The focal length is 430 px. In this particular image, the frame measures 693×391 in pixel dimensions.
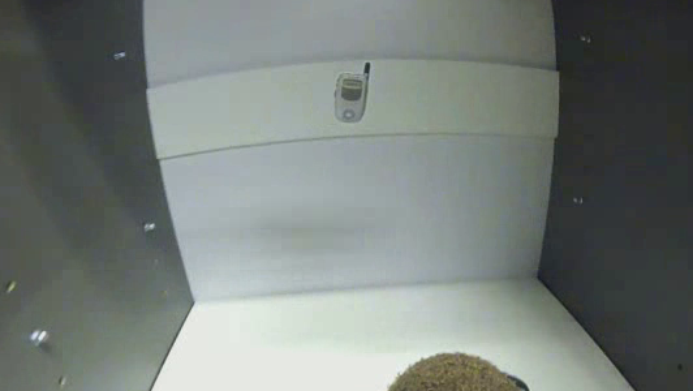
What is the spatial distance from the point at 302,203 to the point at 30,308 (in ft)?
0.789

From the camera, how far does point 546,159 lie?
0.357 m

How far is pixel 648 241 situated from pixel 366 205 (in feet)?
0.738

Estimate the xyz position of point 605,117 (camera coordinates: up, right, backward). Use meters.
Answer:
(0.080, 0.182, -0.270)

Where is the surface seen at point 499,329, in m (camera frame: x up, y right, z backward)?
(-0.110, 0.116, -0.291)

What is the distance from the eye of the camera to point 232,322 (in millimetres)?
324

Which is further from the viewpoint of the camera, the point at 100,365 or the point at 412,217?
the point at 412,217

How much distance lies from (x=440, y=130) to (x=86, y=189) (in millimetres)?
267

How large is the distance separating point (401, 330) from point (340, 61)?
247 millimetres

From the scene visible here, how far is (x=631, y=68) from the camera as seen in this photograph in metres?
0.231

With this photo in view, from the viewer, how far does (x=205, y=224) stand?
36.5cm

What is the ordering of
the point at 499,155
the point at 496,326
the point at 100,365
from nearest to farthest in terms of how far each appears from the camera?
the point at 100,365, the point at 496,326, the point at 499,155

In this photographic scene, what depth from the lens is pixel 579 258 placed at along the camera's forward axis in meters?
0.309

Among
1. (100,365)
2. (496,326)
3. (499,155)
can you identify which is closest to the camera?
(100,365)

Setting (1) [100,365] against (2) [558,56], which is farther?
(2) [558,56]

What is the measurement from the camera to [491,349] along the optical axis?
266 millimetres

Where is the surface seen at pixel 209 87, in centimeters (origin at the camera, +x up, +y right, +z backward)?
(10.8, -11.0, -33.4)

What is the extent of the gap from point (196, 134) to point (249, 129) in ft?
0.149

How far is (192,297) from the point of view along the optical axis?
377 millimetres

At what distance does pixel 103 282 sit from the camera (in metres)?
0.229

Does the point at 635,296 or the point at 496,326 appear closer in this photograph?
the point at 635,296

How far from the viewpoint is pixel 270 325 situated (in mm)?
316

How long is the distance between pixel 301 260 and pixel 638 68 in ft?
1.068
